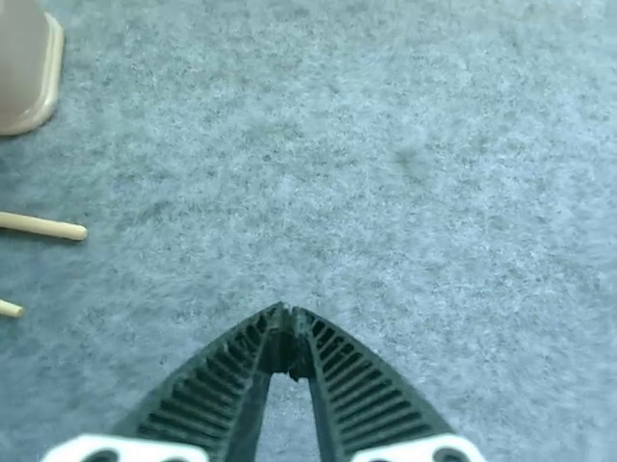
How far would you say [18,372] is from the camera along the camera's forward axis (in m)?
0.147

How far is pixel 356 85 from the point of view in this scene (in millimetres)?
219

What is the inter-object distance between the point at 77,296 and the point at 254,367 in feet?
0.320

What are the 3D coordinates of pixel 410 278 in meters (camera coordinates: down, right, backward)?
(0.020, 0.037, -0.180)

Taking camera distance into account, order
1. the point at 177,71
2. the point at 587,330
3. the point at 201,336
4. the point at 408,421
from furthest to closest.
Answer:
1. the point at 177,71
2. the point at 587,330
3. the point at 201,336
4. the point at 408,421

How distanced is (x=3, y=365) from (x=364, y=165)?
158mm

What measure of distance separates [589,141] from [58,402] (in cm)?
26.0

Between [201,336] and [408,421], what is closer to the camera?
[408,421]

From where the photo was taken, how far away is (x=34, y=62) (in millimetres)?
182

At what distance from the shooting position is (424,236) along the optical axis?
0.189 m

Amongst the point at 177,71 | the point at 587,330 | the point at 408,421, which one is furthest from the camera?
the point at 177,71

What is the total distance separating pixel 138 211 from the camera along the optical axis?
0.580 feet

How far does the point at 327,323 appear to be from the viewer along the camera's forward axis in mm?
116

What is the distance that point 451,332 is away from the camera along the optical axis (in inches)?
6.80

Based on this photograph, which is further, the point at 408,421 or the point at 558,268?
the point at 558,268

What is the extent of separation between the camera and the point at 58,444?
0.460 ft

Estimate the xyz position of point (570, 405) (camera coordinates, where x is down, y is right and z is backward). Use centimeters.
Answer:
(6.7, 9.6, -16.8)

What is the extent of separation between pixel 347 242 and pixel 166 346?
0.081m

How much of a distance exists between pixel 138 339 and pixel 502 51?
0.235 metres

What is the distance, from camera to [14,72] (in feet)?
0.553

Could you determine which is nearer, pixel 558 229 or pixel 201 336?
pixel 201 336

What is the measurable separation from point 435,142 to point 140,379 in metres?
0.162

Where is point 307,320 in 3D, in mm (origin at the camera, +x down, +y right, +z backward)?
(24, -3, -119)
